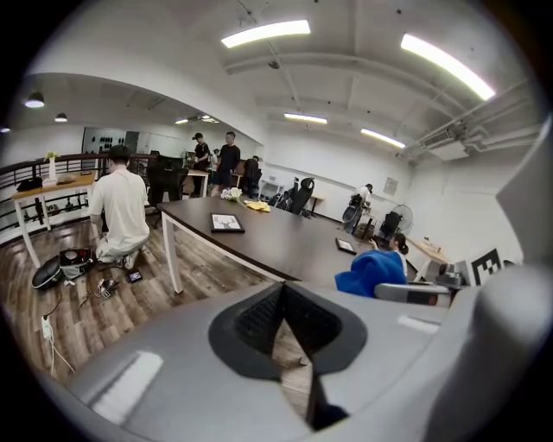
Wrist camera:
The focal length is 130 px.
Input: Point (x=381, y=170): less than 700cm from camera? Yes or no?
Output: Yes
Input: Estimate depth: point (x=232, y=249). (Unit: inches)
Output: 18.3
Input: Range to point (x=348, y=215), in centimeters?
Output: 338.4
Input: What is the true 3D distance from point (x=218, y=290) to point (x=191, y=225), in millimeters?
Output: 807
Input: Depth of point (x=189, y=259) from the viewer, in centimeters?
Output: 122.9
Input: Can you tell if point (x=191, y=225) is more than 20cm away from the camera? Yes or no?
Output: Yes
